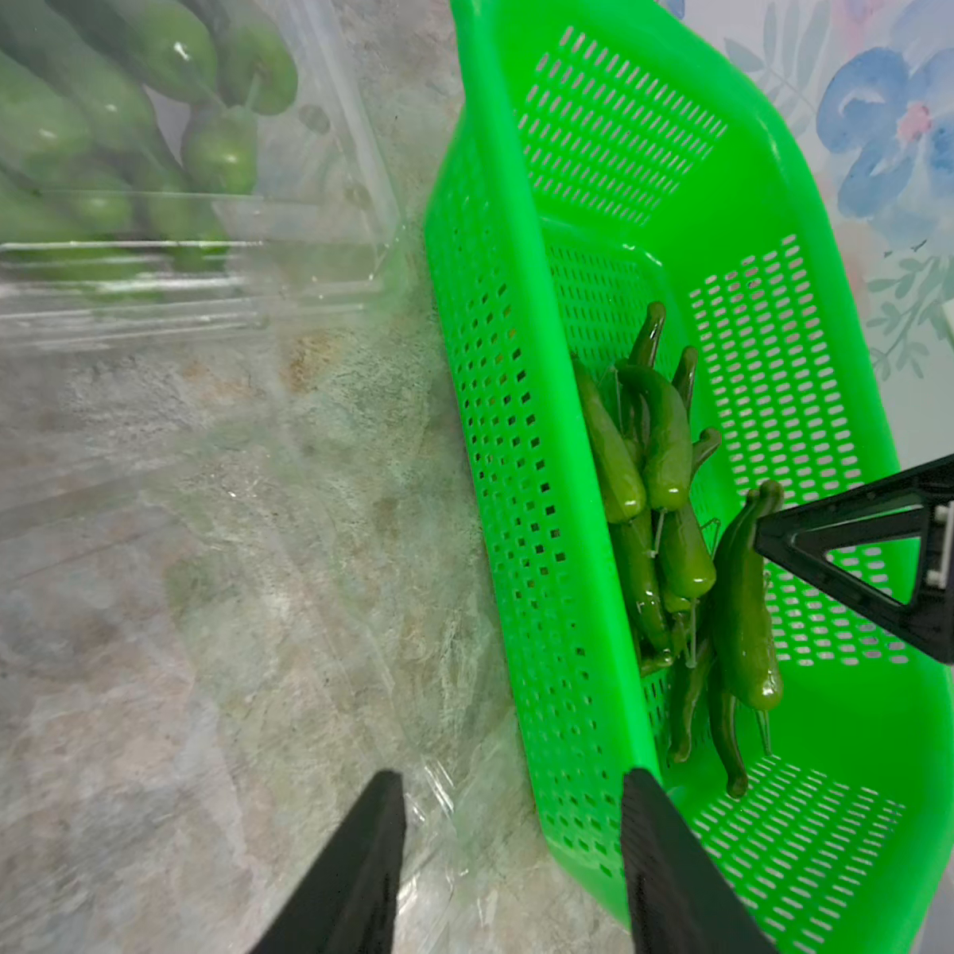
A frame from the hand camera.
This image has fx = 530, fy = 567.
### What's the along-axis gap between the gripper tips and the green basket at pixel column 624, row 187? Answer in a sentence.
Moving straight along its axis, the tool tip reaches the level of the green basket at pixel column 624, row 187 after 29 centimetres.

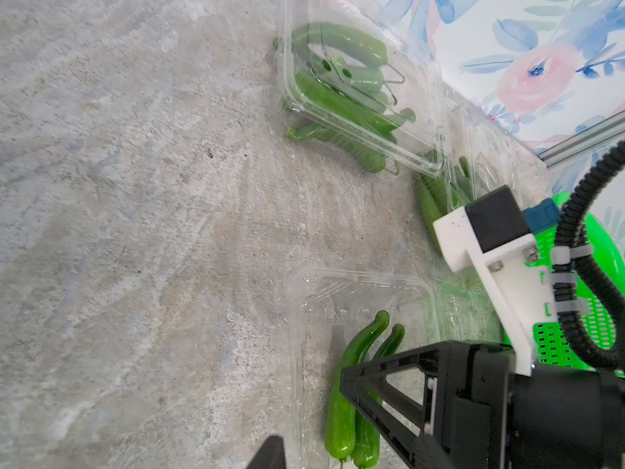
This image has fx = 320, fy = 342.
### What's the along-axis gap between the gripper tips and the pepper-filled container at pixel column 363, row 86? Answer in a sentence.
Moving straight along its axis, the tool tip reaches the level of the pepper-filled container at pixel column 363, row 86 after 26 centimetres.

